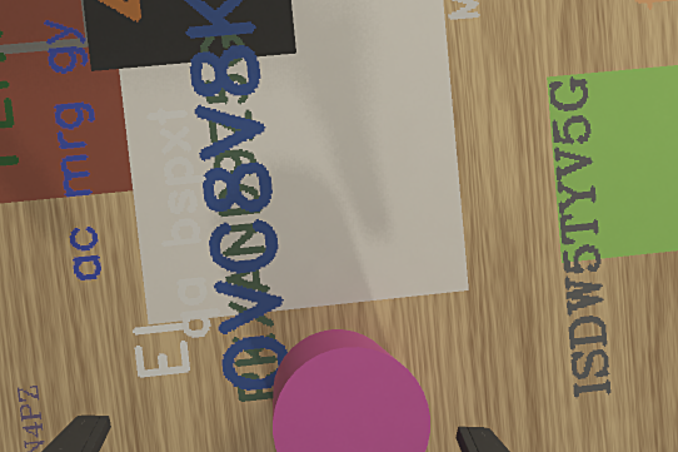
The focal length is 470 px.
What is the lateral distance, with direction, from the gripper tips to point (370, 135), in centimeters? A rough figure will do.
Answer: About 3 cm right, I think.
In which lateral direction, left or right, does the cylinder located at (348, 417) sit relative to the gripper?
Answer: Hmm, right.
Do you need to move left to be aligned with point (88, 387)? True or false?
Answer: True
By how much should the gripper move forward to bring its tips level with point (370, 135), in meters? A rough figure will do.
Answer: Something like 0.06 m.
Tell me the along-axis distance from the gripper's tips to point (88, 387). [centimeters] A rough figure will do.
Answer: 3 cm along the approach axis.
